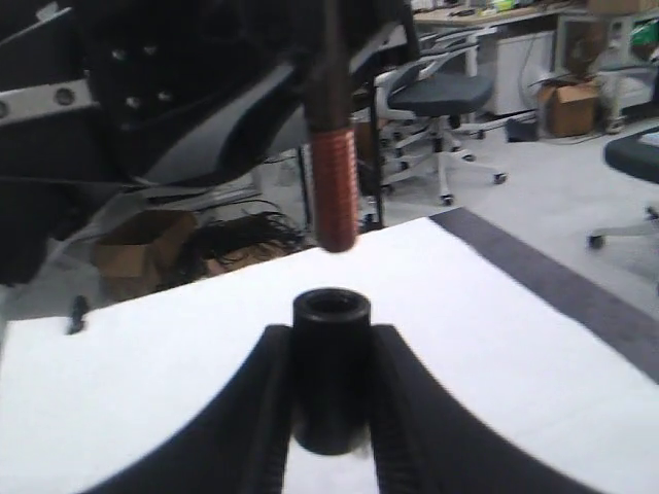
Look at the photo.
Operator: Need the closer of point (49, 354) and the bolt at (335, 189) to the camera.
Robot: the bolt at (335, 189)
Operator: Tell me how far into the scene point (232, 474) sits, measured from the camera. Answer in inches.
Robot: 2.5 inches
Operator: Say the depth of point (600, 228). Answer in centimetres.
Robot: 195.9 centimetres
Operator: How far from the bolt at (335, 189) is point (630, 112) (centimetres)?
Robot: 356.5 centimetres
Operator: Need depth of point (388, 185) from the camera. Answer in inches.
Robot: 107.7 inches
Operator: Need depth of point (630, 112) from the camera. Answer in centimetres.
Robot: 309.1 centimetres
